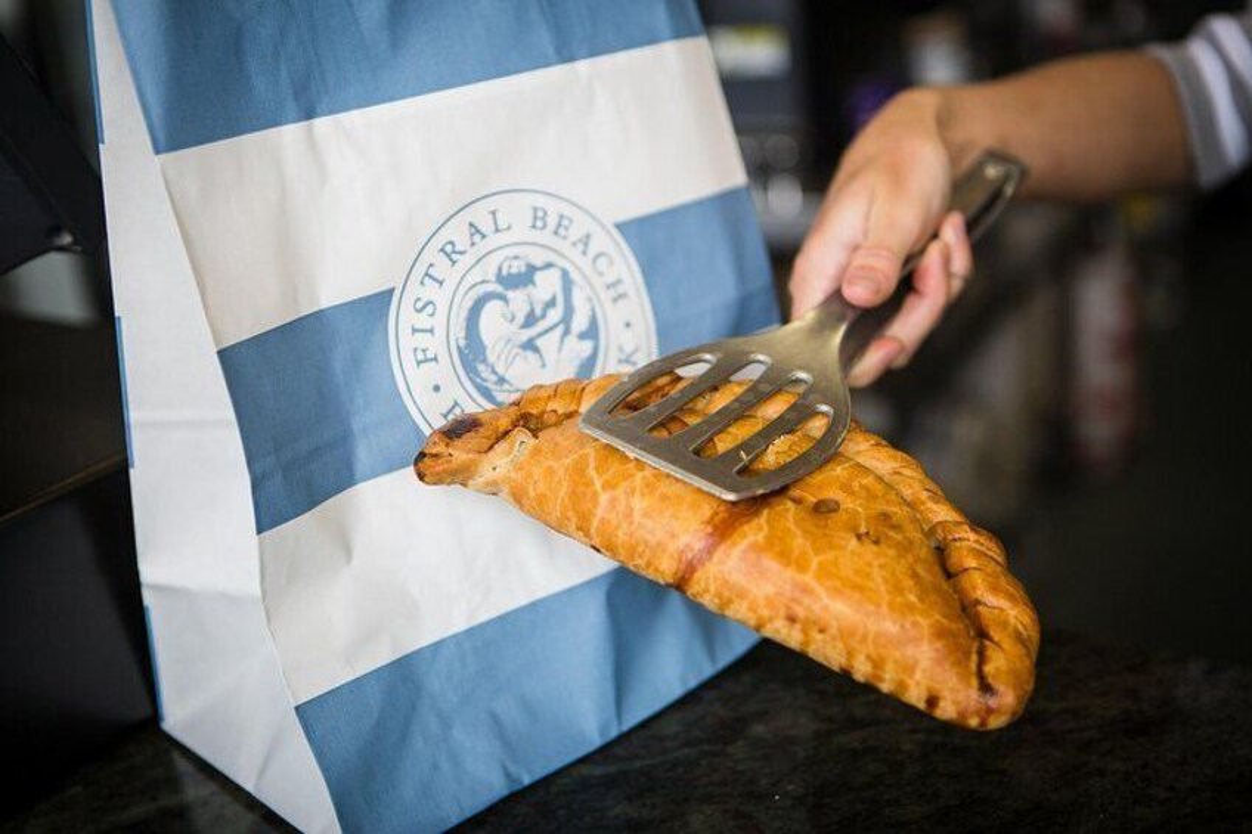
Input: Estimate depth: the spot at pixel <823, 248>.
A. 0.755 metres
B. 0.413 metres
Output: A. 0.755 metres
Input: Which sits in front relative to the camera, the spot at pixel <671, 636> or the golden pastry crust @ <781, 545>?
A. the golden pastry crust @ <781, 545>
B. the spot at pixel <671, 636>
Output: A. the golden pastry crust @ <781, 545>
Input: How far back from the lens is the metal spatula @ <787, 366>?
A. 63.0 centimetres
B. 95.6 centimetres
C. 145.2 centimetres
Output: A. 63.0 centimetres
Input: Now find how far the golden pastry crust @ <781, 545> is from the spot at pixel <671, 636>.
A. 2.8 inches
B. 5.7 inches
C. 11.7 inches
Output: B. 5.7 inches
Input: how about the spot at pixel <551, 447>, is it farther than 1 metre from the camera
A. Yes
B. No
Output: B. No
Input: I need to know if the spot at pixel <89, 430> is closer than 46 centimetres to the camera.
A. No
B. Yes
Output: A. No
